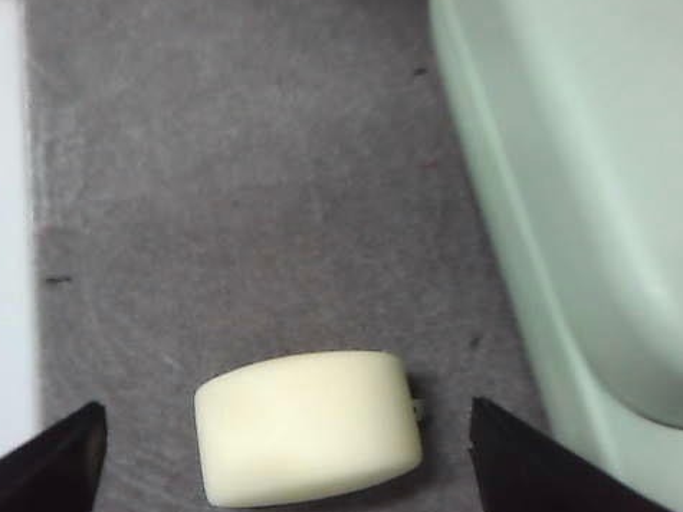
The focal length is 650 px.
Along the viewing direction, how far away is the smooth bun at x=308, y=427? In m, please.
approx. 0.165 m
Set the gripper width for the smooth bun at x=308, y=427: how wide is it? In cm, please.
approx. 3.7 cm
